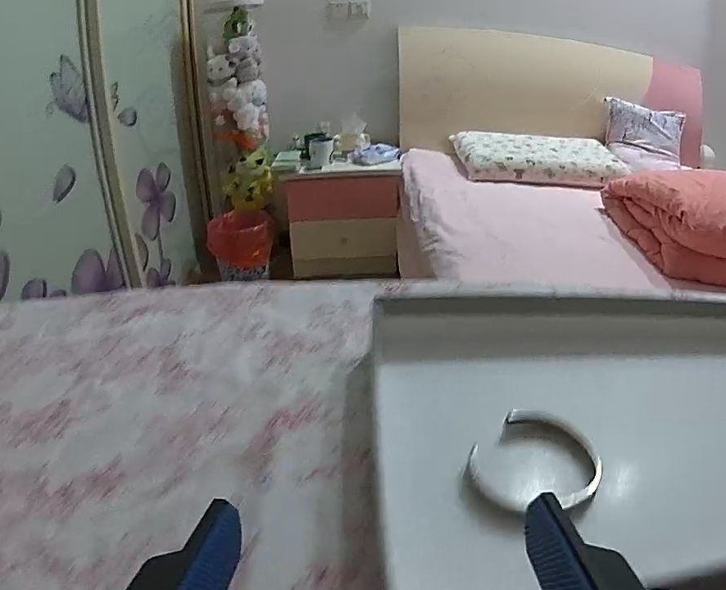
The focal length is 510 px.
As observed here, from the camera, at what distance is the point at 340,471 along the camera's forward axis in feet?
0.763

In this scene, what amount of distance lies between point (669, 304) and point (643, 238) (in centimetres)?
113.2

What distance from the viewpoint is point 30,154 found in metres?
0.989

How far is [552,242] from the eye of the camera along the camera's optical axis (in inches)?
51.20

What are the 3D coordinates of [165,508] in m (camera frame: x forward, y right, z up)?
(0.212, -0.096, -0.098)

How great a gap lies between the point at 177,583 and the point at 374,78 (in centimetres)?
224.0

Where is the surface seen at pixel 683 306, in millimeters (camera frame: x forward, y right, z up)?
(318, 234, 0)

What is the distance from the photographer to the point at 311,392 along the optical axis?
288mm

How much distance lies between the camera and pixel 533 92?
202.3 centimetres

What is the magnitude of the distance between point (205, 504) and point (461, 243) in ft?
3.764

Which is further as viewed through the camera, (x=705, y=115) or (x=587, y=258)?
(x=705, y=115)

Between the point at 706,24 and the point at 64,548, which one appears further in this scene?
the point at 706,24

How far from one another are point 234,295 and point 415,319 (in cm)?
16.2

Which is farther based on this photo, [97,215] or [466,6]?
[466,6]

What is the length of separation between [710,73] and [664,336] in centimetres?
255.1

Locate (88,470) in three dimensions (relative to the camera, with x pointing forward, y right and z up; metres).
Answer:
(0.233, -0.151, -0.089)

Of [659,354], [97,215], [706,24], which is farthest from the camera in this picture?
[706,24]

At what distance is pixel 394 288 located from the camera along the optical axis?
1.314 feet

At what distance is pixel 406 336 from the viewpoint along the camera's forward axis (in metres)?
0.317

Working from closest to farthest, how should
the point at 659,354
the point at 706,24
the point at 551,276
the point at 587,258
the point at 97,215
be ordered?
the point at 659,354, the point at 551,276, the point at 587,258, the point at 97,215, the point at 706,24

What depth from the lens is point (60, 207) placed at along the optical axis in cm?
113.5

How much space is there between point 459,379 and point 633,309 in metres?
0.142

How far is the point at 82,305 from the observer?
0.409 meters
